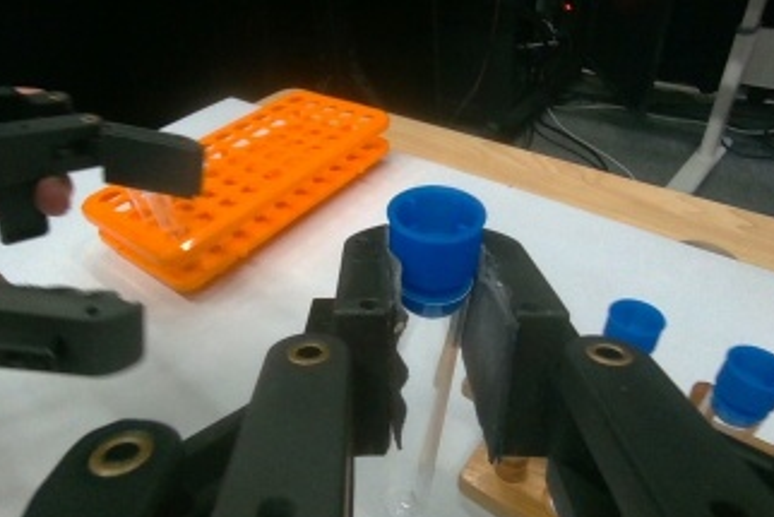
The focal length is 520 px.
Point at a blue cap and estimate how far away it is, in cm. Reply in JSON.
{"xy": [436, 215], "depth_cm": 8.3}
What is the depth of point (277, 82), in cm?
157.5
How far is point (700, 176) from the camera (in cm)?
147.1
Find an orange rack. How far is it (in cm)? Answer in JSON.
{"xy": [289, 155], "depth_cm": 42.8}
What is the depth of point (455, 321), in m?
0.09
